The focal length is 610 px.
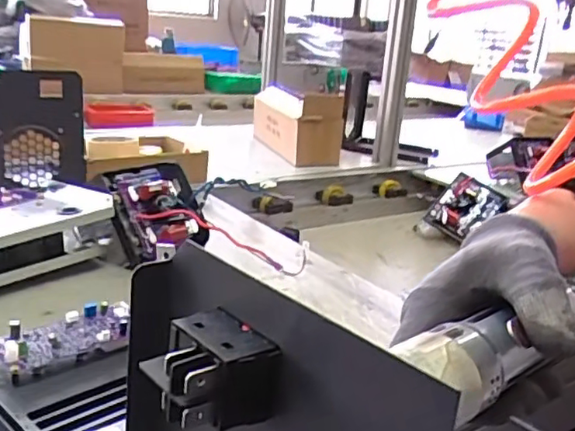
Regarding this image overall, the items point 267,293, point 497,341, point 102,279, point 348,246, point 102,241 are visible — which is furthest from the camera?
point 348,246

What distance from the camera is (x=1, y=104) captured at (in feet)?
2.835

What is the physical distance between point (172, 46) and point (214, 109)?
493mm

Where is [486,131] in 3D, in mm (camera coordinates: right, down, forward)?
(705, -296, 2164)

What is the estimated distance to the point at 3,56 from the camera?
8.688ft

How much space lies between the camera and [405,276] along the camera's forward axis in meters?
0.969

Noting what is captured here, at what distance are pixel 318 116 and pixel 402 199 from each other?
25.0cm

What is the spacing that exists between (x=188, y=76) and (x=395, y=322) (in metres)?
2.013

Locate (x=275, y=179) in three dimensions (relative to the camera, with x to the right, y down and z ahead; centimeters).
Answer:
(-2.4, -6.8, 117.2)

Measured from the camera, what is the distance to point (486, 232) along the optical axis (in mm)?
350

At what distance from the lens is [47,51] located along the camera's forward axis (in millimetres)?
2182

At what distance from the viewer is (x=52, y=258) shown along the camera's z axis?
64.0 centimetres

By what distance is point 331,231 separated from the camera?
3.830 ft

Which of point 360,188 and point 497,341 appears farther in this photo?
point 360,188

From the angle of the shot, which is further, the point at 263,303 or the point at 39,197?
the point at 39,197

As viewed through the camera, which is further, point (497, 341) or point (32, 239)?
point (32, 239)

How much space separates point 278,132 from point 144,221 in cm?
71.9

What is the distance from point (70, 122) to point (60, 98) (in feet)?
0.136

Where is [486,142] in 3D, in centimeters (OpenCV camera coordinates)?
(70.0, -25.6, 215.0)

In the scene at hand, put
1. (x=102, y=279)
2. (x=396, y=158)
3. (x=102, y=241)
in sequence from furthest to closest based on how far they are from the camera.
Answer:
(x=396, y=158), (x=102, y=241), (x=102, y=279)

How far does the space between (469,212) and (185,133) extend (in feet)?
2.339

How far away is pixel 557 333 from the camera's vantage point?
0.261 metres

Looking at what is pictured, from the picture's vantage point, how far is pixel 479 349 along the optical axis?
11.09 inches
